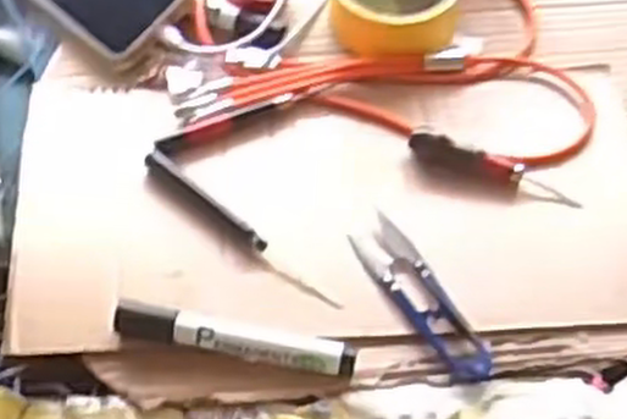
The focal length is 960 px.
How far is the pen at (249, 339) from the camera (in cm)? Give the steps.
Edges: (113, 318), (355, 363)
Physical size parallel to the image plane ≈ 13.3 cm
Size in pixels = sqrt((355 - 113)^2 + (363 - 318)^2) = 246 px
Distance = focal length * physical size / size in pixels = 960 * 13.3 / 246 = 51.9 cm
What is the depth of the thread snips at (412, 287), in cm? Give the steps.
Edges: (369, 232), (482, 382)
Physical size parallel to the image plane ≈ 10.5 cm
Size in pixels = sqrt((482 - 369)^2 + (382 - 232)^2) = 188 px
Distance = focal length * physical size / size in pixels = 960 * 10.5 / 188 = 53.6 cm
